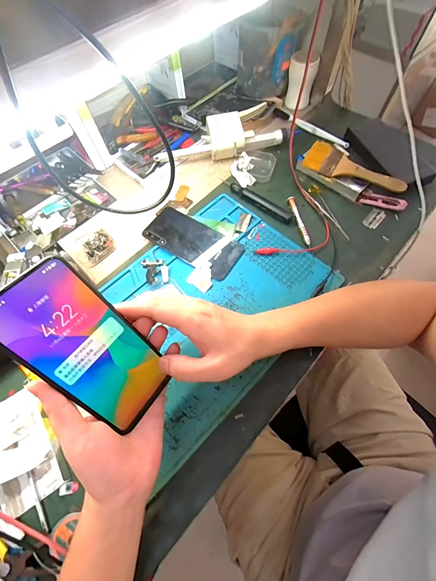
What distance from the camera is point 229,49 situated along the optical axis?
1.940ft

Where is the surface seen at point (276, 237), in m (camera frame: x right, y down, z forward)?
(0.094, -0.084, 0.412)

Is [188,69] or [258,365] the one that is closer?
[258,365]

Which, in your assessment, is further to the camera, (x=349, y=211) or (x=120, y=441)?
(x=349, y=211)

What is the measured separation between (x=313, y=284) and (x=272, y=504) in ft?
1.221

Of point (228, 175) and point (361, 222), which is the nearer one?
point (361, 222)

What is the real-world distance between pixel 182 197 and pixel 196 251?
12.7 cm

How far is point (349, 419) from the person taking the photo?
513mm

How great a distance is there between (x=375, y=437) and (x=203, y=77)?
2.919 feet

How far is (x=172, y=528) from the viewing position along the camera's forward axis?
26.3 centimetres

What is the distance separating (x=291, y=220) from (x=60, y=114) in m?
0.398

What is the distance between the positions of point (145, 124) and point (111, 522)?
0.607m

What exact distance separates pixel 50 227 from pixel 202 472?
0.438m

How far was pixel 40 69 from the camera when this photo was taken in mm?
353

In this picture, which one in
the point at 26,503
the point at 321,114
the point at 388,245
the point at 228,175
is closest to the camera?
the point at 26,503

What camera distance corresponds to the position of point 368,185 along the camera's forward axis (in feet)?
1.424

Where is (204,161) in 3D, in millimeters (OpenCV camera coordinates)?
(-27, -254, 509)

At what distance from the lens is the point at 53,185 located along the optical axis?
1.516 feet

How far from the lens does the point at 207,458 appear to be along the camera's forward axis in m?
0.290

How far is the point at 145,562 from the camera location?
248 mm

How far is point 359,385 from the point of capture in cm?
54.4

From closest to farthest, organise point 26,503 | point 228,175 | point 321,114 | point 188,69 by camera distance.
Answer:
point 26,503
point 228,175
point 321,114
point 188,69

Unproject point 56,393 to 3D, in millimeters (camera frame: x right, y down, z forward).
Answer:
(-126, 81, 202)
